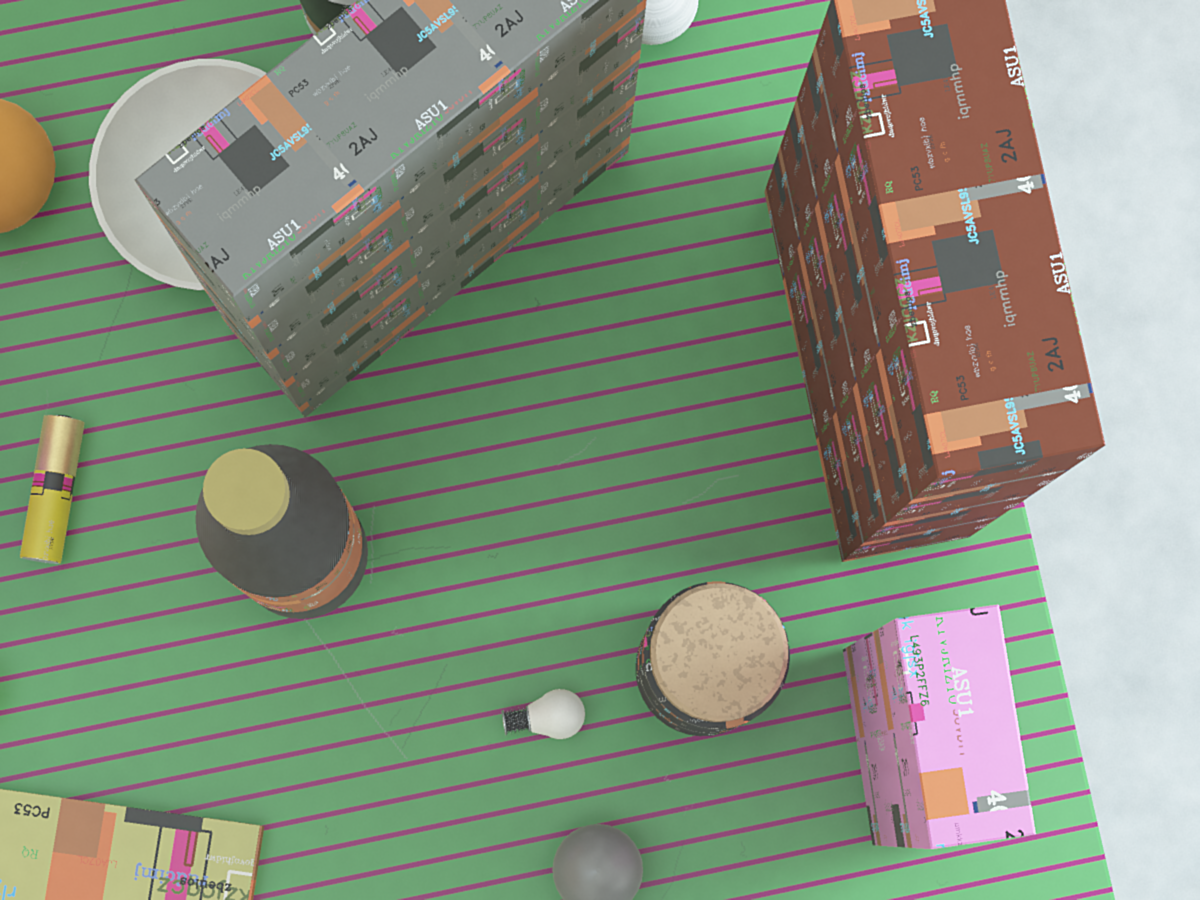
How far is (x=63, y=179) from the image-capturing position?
4.000 feet

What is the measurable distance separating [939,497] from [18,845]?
1.486 feet

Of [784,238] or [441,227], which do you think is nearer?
[441,227]

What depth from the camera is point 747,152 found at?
48.33 inches

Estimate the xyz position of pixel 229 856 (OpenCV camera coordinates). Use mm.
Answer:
(-164, 179, 1167)

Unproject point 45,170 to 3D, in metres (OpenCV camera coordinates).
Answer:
(-0.248, -0.125, 1.181)

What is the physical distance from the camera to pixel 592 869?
1.141 meters

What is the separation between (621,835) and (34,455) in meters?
0.317

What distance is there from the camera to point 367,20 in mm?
943

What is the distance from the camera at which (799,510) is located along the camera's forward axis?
47.42 inches

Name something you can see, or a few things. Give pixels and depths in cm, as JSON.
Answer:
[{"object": "bottle", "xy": [281, 530], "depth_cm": 100.3}]

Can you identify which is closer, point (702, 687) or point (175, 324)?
point (702, 687)

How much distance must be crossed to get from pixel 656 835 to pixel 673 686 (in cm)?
13.8

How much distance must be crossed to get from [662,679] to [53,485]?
302 millimetres

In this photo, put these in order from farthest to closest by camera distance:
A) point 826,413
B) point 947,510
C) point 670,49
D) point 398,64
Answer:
1. point 670,49
2. point 826,413
3. point 947,510
4. point 398,64

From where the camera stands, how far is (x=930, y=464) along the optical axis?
0.916m

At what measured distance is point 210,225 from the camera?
3.056 feet

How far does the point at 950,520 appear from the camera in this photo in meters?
1.091
